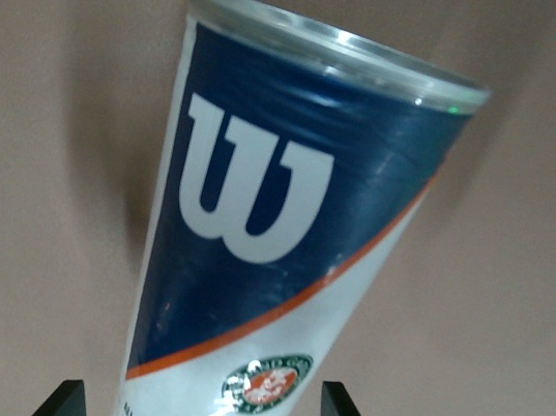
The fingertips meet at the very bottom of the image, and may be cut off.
**What lateral offset separates the can from the gripper's fingertips, in millimeters? Just the number. Count right as positive.**
26

**For alignment with the can, how much vertical motion in the tool frame does the gripper need, in millimeters? Just the number. Use signs: + is down.**
-92

